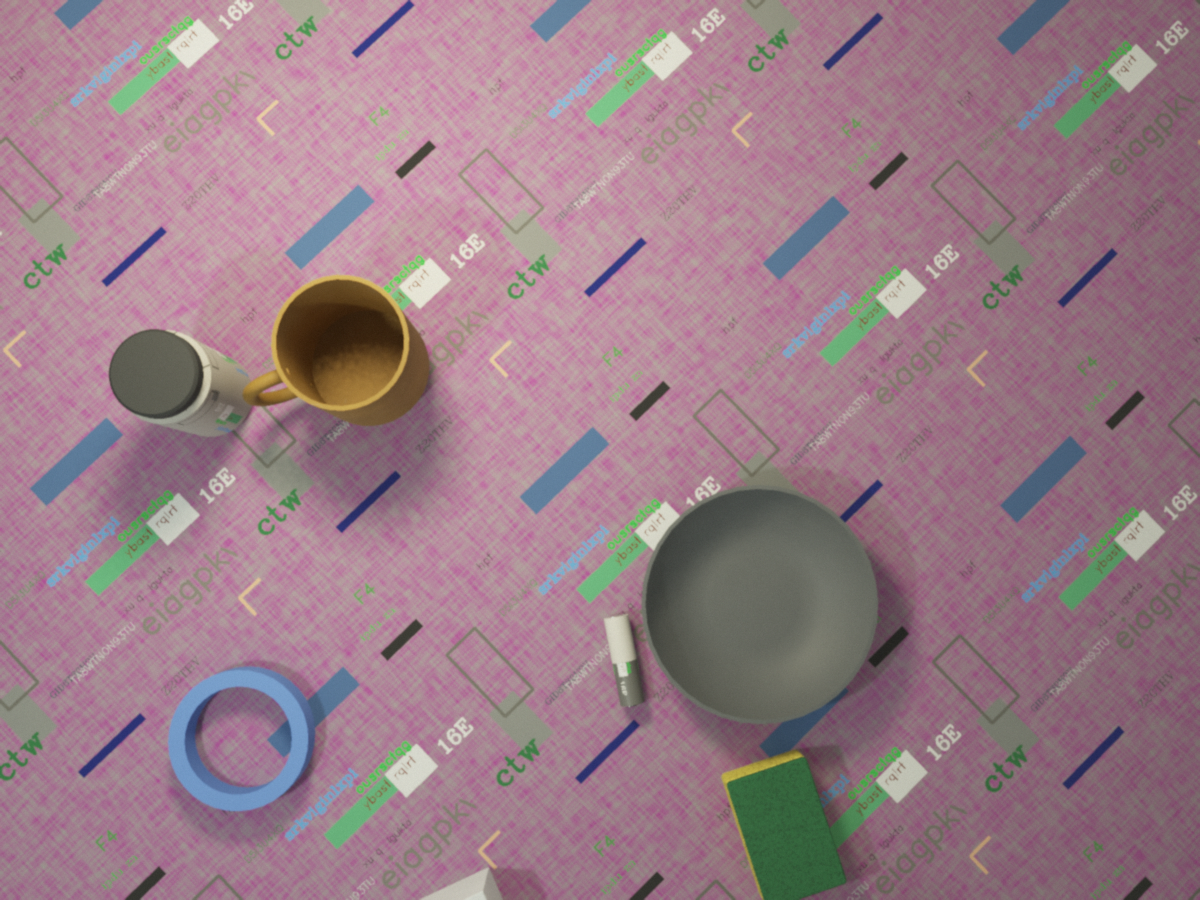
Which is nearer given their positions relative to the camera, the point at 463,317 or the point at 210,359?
the point at 210,359

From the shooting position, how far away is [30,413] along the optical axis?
880 mm

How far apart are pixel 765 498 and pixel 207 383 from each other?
1.294 feet

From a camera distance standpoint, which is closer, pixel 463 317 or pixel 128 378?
pixel 128 378

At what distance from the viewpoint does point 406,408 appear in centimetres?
87.2

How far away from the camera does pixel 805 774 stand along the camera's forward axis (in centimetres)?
84.1

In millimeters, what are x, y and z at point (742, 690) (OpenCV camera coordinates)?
(104, 175, 862)

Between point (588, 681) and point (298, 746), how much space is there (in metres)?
0.213

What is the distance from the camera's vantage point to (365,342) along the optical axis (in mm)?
886

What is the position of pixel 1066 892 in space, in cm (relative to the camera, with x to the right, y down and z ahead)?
(34.4, 32.6, 87.4)

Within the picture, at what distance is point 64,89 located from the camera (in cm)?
89.8

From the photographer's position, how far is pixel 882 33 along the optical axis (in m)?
0.916

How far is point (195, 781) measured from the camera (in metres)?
0.841

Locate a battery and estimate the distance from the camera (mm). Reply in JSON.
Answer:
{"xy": [624, 660], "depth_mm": 860}

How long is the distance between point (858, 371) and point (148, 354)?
19.85 inches

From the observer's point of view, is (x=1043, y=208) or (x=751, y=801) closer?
(x=751, y=801)

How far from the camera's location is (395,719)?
871 mm

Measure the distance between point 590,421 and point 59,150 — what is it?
450 mm

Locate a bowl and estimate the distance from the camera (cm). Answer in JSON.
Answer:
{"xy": [759, 604], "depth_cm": 87.9}
